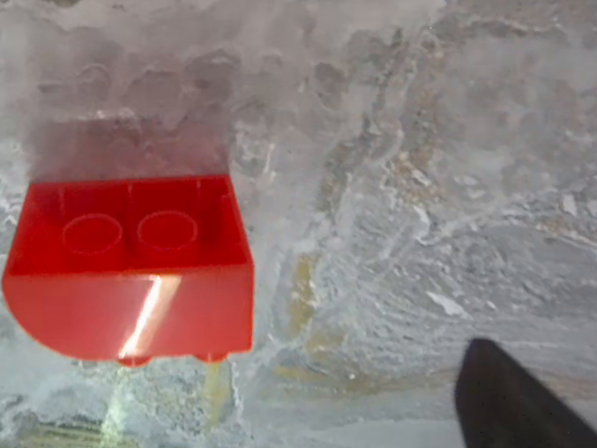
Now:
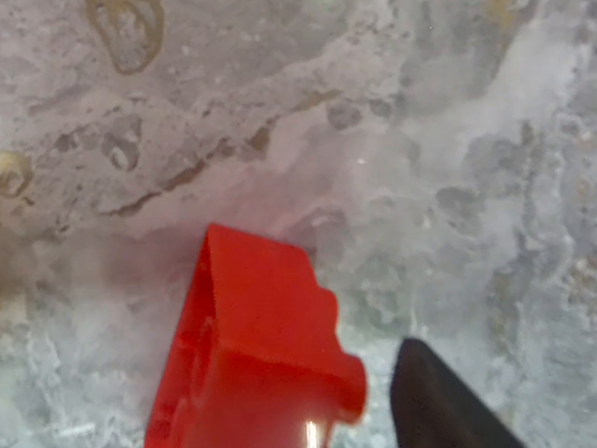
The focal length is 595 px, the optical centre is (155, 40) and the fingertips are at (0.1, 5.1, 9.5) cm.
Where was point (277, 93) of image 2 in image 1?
out of view
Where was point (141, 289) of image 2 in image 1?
[55, 75]
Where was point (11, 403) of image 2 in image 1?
out of view
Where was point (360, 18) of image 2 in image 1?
out of view
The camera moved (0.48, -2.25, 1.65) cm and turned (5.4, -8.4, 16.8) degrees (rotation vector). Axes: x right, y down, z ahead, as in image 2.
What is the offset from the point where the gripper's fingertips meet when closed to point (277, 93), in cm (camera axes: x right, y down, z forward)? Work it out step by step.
Match in image 1: out of view, so can't triangulate
Depth by eye ≈ 10.8 cm
Right of the camera = (x − centre x) × depth / focal length = (277 − 155) × 10.8 / 595 = 2.2 cm
Down from the camera = (y − centre y) × depth / focal length = (93 − 40) × 10.8 / 595 = 1.0 cm
Offset = (right, down, depth) − fingertips = (2.2, 1.0, 10.8) − (0.1, 5.1, 9.5) = (2.1, -4.1, 1.3) cm
Would the fingertips close on that exact spot? no
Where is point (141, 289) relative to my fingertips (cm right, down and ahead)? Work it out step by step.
Match in image 1: (55, 75)
Lens distortion: small, but non-square pixels can throw off triangulation
Depth by eye ≈ 11.7 cm
Right of the camera ≈ -0.3 cm
Down from the camera ≈ 4.6 cm
Offset = (right, down, depth) − fingertips = (-0.3, 4.6, 11.7) − (0.1, 5.1, 9.5) = (-0.4, -0.5, 2.2) cm
Would the fingertips close on that exact spot? no
